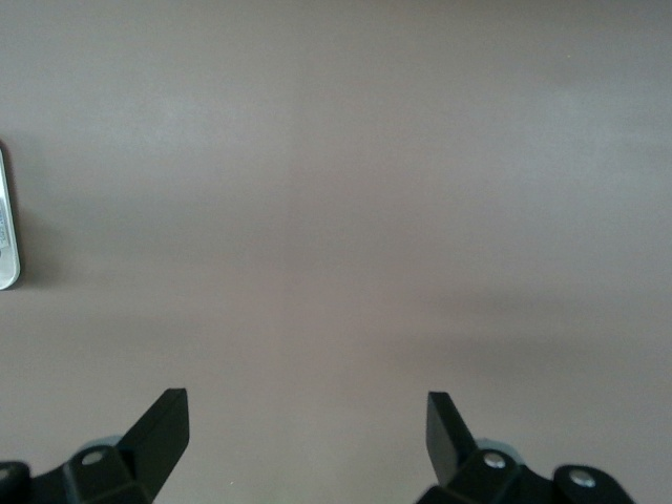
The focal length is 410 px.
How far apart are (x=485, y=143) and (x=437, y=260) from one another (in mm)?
172

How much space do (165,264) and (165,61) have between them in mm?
273

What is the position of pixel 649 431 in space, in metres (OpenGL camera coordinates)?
(0.476, -0.272, -0.618)

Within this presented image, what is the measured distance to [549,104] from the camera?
53.8cm

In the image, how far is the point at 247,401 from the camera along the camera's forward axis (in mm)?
613

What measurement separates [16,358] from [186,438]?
2.044 ft

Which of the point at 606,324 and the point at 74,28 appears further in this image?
the point at 606,324

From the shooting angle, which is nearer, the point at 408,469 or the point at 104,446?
the point at 104,446

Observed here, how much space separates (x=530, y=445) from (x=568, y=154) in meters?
0.44

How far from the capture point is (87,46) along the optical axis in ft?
1.73

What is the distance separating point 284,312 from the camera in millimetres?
589

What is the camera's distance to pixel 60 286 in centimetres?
58.3

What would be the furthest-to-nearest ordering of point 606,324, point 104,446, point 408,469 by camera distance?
point 408,469, point 606,324, point 104,446

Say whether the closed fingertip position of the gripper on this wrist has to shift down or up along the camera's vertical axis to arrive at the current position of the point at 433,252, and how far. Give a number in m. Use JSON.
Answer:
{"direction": "up", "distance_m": 0.061}

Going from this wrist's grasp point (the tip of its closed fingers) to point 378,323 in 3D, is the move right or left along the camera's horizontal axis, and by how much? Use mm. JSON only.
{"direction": "right", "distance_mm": 69}

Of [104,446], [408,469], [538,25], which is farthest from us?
[408,469]

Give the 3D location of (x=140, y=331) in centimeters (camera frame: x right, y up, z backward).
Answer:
(-29.2, -11.4, -59.4)

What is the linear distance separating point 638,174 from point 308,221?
0.46 metres

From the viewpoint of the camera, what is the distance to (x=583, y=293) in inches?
22.90

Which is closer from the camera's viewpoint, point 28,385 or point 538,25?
point 538,25

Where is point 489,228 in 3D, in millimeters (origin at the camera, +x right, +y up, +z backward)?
(211, 35, -567)

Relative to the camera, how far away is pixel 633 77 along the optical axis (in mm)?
532

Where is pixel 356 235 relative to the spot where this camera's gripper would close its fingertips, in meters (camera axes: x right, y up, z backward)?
(0.036, 0.085, -0.405)

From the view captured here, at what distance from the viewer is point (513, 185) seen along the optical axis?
556 millimetres

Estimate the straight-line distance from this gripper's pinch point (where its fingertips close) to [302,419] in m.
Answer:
0.49

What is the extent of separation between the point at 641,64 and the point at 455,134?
25.7cm

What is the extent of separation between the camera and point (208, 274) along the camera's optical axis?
0.58 metres
